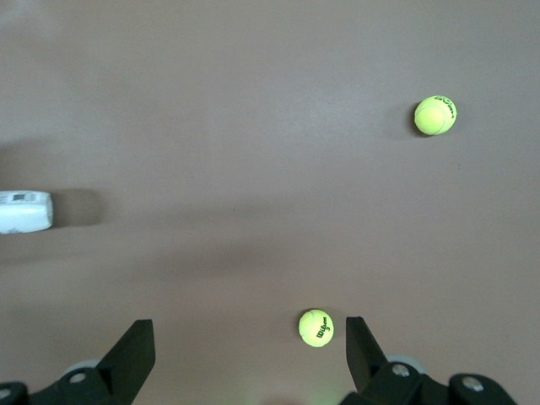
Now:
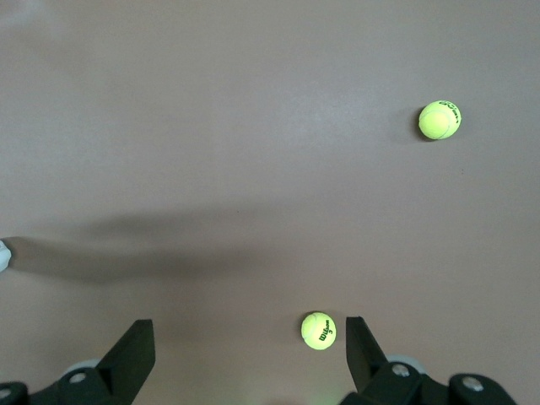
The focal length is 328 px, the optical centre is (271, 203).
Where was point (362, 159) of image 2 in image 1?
[358, 156]
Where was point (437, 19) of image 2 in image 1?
[432, 14]
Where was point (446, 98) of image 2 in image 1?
[442, 93]
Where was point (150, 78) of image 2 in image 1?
[144, 76]
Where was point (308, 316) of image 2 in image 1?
[305, 314]
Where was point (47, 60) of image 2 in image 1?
[41, 59]
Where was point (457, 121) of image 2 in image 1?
[453, 116]
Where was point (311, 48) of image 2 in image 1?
[306, 44]
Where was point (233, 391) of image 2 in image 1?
[231, 390]
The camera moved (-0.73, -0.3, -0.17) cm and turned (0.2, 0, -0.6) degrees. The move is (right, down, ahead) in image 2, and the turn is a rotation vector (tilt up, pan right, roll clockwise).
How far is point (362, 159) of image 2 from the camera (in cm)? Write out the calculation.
In image 1: (358, 156)
Lens distortion: small
With the camera's turn undone = (358, 156) rotated by (-0.2, 0, 0.6) degrees = (358, 158)
Parallax in x = 358 - 362 = -4 px, too small to triangulate
Estimated depth ≈ 62.6 cm
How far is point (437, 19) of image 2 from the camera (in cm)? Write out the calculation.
In image 1: (432, 14)
Lens distortion: small
With the camera's turn undone = (432, 14) rotated by (-0.2, 0, 0.6) degrees = (434, 17)
Parallax in x = 434 - 437 = -3 px, too small to triangulate
Estimated depth ≈ 58.2 cm
